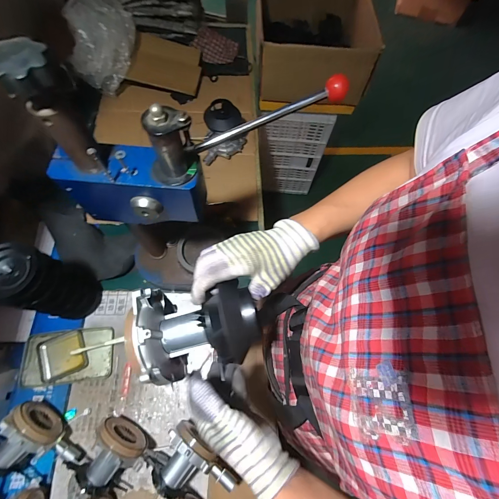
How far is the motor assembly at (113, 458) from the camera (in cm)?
52.0
